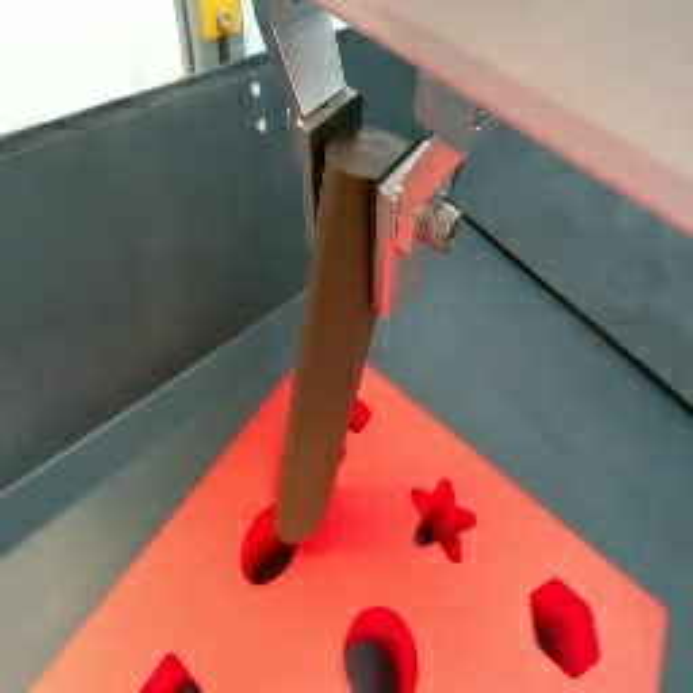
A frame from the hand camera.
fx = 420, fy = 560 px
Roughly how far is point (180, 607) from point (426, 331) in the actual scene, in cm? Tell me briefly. Straight-line distance, point (180, 607) to point (426, 331): 25.5 cm.
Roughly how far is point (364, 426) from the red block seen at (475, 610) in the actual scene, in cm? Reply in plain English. Straight-line distance, point (364, 426) to the red block seen at (475, 610): 10.5 cm.
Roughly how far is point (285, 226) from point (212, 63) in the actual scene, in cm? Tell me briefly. Straight-line distance, point (285, 226) to point (212, 63): 10.8 cm.
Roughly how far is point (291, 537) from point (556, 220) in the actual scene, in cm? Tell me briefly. Straight-line distance, point (291, 537) to point (556, 220): 35.1 cm.
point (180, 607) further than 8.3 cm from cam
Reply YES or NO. YES
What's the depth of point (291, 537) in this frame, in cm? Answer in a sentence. Point (291, 537) has a depth from the camera of 20.8 cm.
